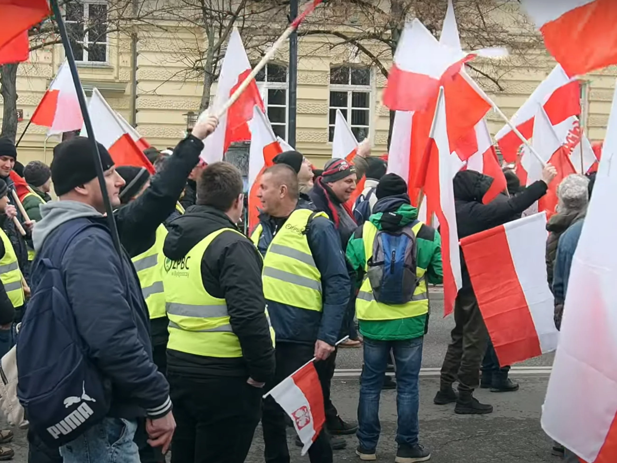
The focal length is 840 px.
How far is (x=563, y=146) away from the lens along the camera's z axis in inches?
360

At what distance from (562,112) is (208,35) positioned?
30.5 ft

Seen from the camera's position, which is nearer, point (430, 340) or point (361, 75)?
point (430, 340)

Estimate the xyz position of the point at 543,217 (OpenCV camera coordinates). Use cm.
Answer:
(169, -10, 603)

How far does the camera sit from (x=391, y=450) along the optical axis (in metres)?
5.73

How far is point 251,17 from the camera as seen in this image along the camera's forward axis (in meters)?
19.4

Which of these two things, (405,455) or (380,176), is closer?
(405,455)

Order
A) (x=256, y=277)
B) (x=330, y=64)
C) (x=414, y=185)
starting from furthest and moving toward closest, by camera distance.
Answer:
(x=330, y=64), (x=414, y=185), (x=256, y=277)

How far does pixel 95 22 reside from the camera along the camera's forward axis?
17266 millimetres

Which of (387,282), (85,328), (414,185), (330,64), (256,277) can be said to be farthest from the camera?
(330,64)

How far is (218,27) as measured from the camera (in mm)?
18234

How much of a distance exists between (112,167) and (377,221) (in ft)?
8.13

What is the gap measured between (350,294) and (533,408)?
2.41 m

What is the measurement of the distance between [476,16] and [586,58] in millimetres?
14384

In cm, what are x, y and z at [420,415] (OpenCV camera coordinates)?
(88, 144, 657)

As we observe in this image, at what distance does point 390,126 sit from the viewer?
17.1 metres

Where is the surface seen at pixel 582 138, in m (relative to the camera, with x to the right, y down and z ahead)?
(3.42, -1.16, 10.43)

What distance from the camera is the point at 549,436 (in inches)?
120

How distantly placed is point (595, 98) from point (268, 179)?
63.1 ft

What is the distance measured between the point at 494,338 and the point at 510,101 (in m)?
18.0

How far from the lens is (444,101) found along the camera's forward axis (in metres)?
6.64

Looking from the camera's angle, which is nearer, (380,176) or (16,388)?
(16,388)

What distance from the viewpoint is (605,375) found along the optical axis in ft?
9.30
